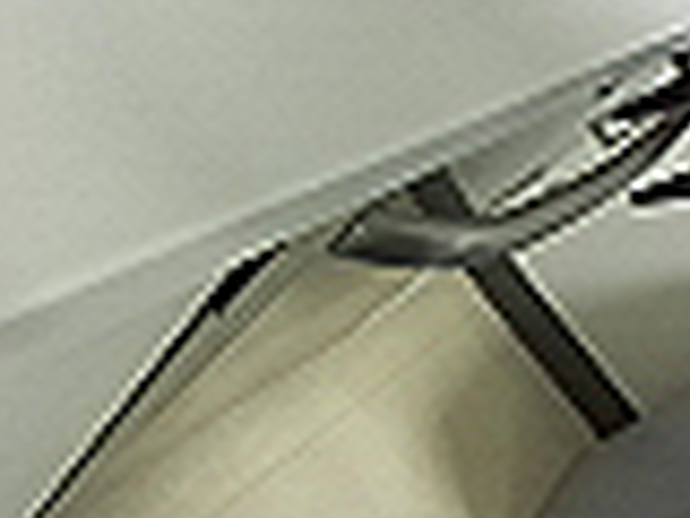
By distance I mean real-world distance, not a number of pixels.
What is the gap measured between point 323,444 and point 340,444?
0.03m

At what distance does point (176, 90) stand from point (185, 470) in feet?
3.19

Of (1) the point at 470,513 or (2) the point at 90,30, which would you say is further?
(1) the point at 470,513

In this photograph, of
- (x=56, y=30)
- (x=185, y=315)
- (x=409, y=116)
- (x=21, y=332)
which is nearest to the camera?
(x=21, y=332)

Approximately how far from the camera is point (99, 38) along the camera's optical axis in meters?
0.23

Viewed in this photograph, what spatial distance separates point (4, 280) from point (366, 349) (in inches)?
50.31

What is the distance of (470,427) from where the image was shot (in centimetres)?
147.0

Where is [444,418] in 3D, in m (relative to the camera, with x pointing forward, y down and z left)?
(1.446, 0.299, -0.186)

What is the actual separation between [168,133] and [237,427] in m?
1.03

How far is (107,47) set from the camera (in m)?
0.23

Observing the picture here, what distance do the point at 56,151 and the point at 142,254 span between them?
3.4 cm

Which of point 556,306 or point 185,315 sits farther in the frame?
point 556,306

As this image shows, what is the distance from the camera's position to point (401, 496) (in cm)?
129.9

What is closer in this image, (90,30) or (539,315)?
(90,30)

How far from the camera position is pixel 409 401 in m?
1.42

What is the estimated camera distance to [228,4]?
271 millimetres

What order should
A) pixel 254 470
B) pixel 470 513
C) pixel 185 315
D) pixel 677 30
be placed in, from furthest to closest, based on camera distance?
pixel 470 513, pixel 254 470, pixel 677 30, pixel 185 315

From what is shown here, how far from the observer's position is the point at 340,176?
0.860 ft

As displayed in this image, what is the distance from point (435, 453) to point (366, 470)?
16.0 cm

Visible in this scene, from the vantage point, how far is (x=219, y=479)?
3.763 ft

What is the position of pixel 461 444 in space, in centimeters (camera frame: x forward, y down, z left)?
(143.5, 34.6, -21.7)

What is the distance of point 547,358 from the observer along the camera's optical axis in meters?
1.65

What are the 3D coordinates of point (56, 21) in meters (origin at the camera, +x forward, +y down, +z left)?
(0.226, -0.067, 0.081)
